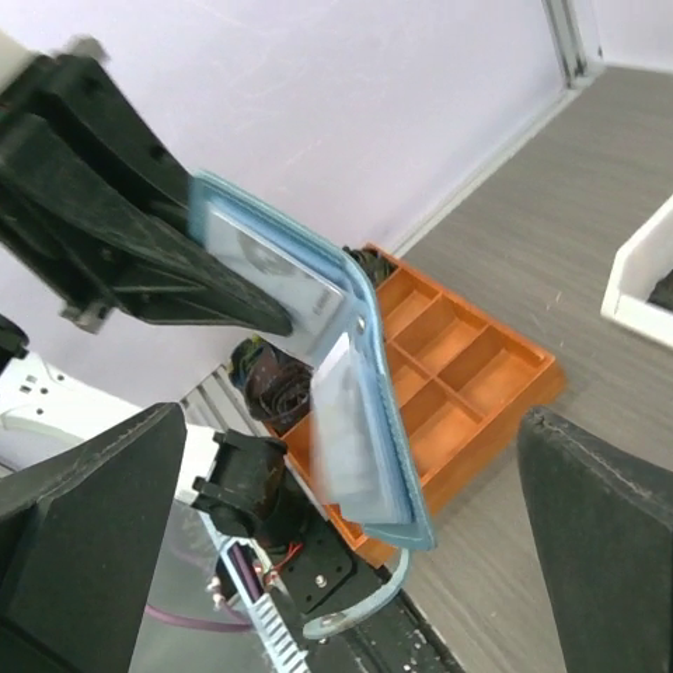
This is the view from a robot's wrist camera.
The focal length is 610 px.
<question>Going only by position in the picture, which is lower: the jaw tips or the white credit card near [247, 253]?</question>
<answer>the jaw tips</answer>
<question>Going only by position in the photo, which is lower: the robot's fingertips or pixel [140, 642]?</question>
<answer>pixel [140, 642]</answer>
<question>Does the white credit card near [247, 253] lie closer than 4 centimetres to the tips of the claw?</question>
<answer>no</answer>
